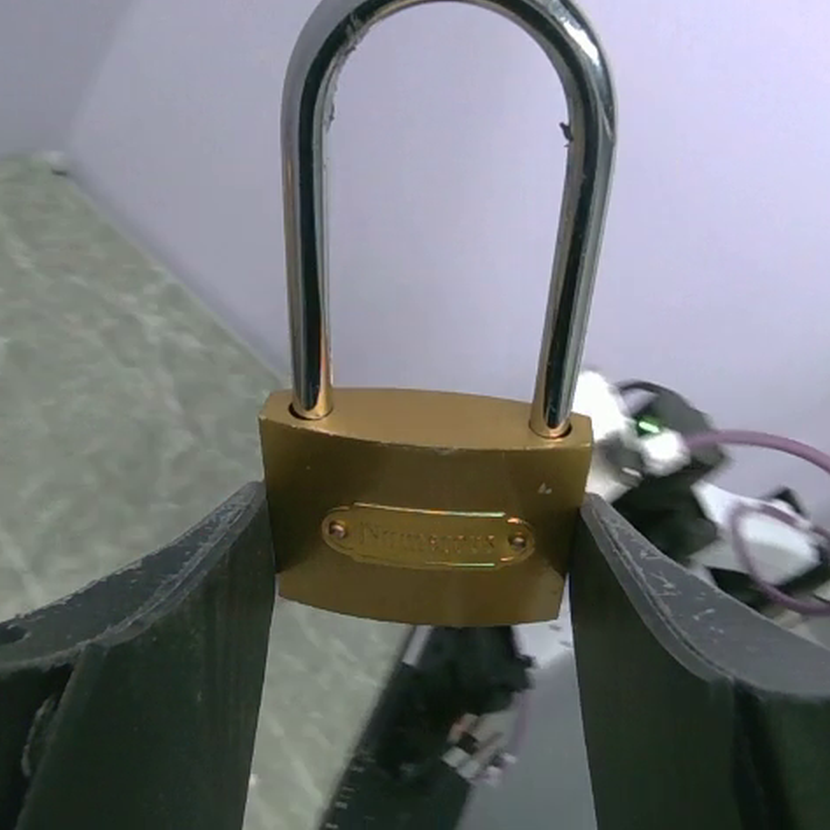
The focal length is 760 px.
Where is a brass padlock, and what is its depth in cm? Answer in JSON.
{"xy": [421, 480], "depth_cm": 12.5}
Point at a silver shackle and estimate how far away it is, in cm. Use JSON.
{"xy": [550, 32], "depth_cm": 10.3}
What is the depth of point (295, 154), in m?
0.111
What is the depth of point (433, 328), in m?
0.926
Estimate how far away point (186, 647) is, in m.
0.087
